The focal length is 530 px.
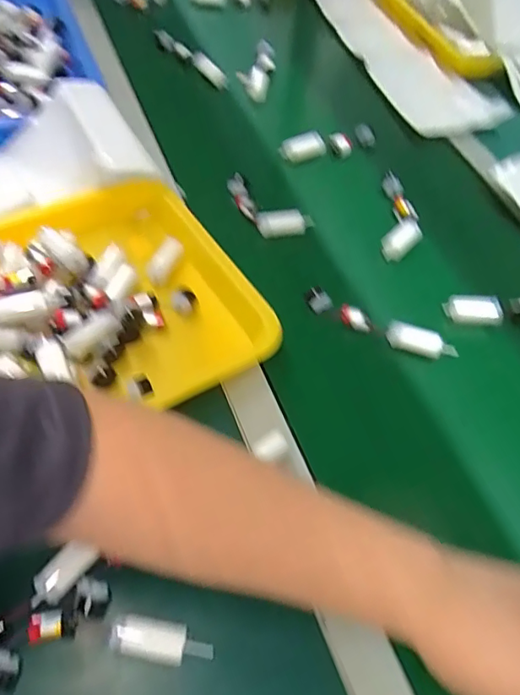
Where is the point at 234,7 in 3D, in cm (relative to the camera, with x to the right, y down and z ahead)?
(-4.7, -62.3, 96.8)

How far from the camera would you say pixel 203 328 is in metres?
0.48

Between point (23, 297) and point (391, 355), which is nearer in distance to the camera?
point (23, 297)

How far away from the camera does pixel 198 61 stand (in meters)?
0.76

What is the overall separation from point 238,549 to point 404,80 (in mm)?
762

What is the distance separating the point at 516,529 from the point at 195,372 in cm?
38.3

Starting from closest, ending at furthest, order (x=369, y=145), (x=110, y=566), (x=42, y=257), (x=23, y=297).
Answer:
(x=110, y=566)
(x=23, y=297)
(x=42, y=257)
(x=369, y=145)

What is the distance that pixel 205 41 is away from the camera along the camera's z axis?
1022 millimetres

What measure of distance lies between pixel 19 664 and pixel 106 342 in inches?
9.42

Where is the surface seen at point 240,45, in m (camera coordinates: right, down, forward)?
(-0.039, -0.595, 1.041)

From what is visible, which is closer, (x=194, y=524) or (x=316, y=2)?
(x=194, y=524)

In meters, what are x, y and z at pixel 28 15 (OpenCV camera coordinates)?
(-0.333, -0.476, 0.758)

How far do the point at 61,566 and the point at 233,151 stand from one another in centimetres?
64.7

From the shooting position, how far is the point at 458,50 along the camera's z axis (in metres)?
0.88

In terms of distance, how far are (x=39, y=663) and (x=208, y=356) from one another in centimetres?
24.7

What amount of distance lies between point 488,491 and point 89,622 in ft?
1.39

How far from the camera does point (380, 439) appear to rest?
1.910 feet

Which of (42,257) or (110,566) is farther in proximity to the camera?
(42,257)

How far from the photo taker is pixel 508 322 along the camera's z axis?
1.901 feet

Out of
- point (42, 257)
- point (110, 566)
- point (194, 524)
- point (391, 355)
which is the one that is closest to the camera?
point (194, 524)

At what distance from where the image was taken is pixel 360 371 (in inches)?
22.76

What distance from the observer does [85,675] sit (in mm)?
339

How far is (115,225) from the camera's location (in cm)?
57.8
